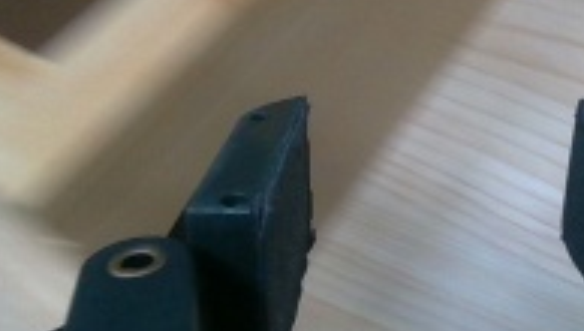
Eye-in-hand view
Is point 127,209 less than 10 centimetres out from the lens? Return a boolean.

False

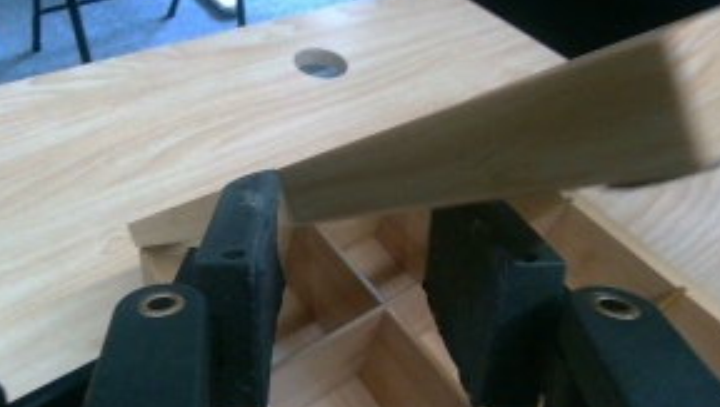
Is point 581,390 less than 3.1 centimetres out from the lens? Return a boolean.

False

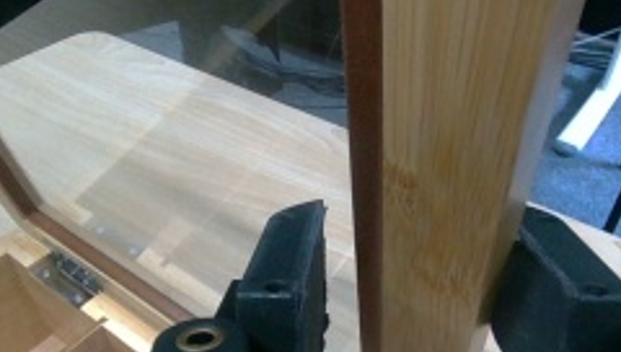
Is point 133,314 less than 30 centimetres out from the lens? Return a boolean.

True

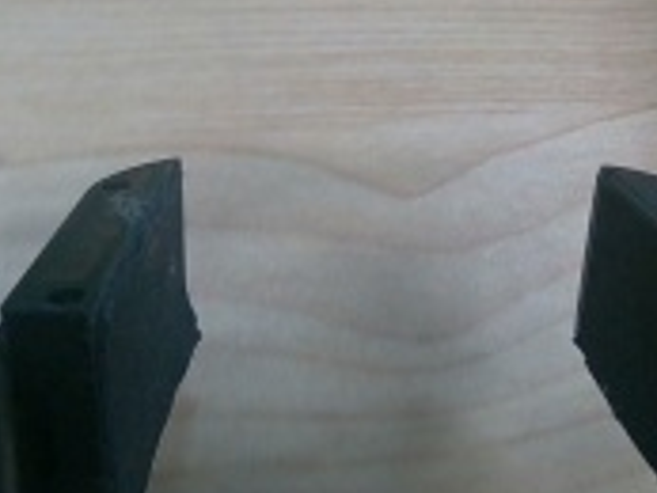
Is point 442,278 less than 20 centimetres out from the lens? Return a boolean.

True

